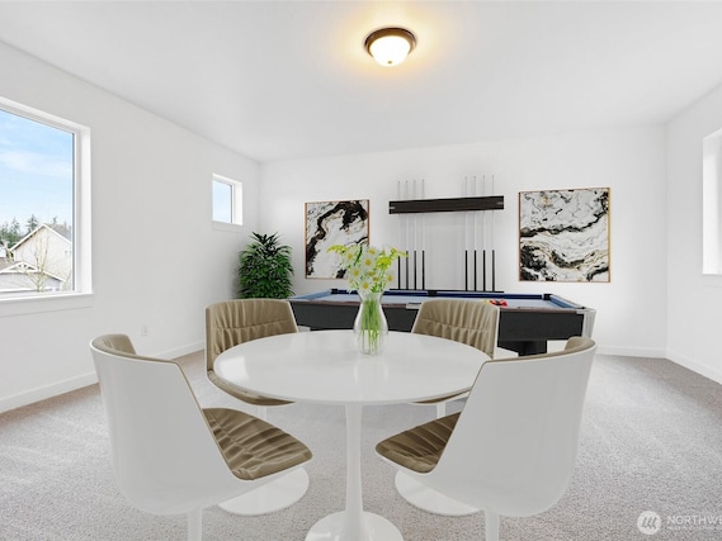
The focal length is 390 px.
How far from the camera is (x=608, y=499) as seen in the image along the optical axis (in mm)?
1773

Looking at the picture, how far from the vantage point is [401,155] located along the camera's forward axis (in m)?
5.29

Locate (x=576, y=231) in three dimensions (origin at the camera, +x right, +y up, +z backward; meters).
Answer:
(2.52, 0.46, -4.67)

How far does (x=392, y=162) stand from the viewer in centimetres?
532

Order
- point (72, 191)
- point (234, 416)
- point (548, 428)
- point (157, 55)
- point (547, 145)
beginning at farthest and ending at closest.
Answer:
point (547, 145)
point (72, 191)
point (157, 55)
point (234, 416)
point (548, 428)

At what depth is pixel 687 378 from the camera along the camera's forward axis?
3610mm

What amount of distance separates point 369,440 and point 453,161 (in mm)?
3830

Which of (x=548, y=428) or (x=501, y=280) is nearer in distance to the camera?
(x=548, y=428)

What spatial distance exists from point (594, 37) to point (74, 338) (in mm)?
4508

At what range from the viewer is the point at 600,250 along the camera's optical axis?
4605mm

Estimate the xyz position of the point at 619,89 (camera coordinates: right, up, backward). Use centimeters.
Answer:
(225, 158, -348)

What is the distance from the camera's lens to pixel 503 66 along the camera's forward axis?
303cm

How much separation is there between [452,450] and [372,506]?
0.90 metres

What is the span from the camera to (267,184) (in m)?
5.87

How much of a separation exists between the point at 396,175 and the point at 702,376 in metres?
3.83

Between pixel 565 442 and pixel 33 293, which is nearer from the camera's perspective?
pixel 565 442

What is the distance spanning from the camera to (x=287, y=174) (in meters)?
5.77

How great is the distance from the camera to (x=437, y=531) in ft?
5.10

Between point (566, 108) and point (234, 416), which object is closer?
point (234, 416)

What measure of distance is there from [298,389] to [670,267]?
480 cm

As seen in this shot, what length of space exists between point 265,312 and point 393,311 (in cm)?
109

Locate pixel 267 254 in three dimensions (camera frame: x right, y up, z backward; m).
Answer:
(-1.28, 0.22, -5.24)

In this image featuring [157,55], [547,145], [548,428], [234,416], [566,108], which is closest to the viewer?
[548,428]
